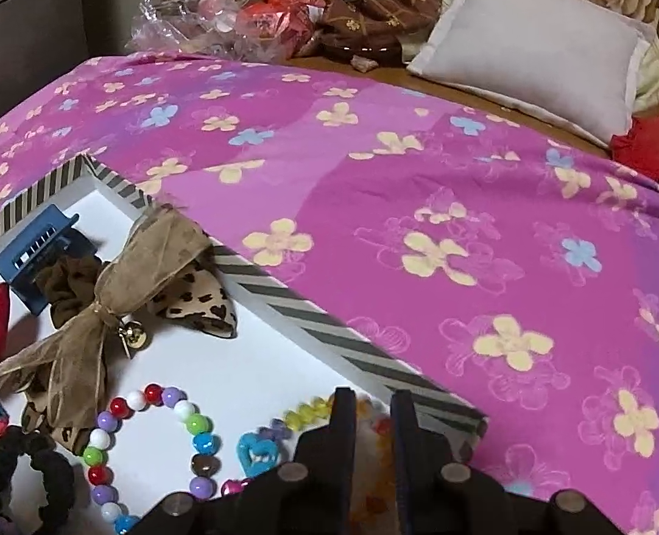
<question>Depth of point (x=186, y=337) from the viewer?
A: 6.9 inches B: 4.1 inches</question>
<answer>A: 6.9 inches</answer>
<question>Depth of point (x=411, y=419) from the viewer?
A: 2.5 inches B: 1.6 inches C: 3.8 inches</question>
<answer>C: 3.8 inches</answer>
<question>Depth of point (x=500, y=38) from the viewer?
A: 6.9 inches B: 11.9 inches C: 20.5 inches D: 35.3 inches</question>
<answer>C: 20.5 inches</answer>
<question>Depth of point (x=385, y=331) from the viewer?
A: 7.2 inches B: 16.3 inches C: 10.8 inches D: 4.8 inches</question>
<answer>A: 7.2 inches</answer>
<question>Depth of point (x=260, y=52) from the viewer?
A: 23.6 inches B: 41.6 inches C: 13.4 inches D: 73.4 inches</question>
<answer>A: 23.6 inches</answer>
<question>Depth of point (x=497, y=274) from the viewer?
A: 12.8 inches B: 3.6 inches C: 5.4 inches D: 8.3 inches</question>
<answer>D: 8.3 inches</answer>
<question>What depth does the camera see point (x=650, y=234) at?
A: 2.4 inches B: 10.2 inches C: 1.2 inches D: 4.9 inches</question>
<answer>B: 10.2 inches</answer>
